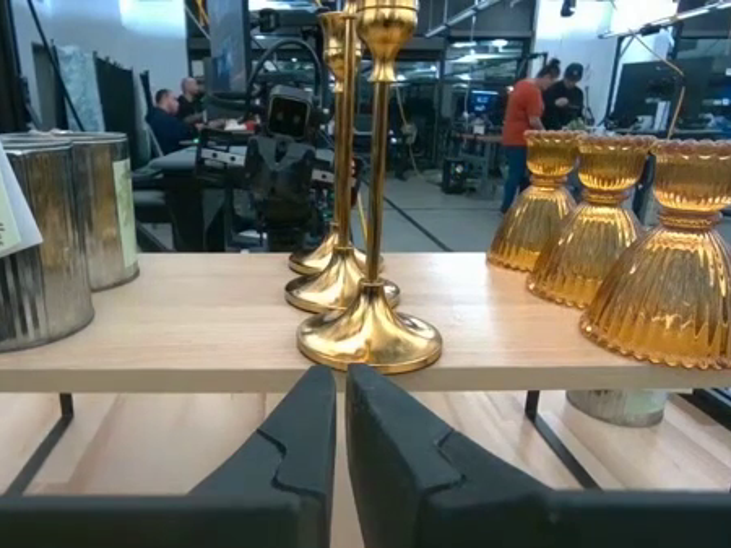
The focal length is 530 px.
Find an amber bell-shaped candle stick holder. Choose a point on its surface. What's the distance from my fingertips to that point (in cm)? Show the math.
Where the fingertips would meet: at (343, 384), depth ≈ 10.9 cm
Amber bell-shaped candle stick holder: at (670, 309), depth ≈ 23.5 cm
Ahead = object depth - fingertip depth = 23.5 - 10.9 = 12.6 cm
Right of the fingertips ≈ 15.9 cm
Down from the fingertips ≈ -1.2 cm
Straight-line distance = √(ahead² + right² + down²) = √(12.6² + 15.9² + (-1.2)²) = 20.3 cm
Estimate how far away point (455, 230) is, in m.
4.556
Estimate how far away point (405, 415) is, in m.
0.080
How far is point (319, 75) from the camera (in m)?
0.594
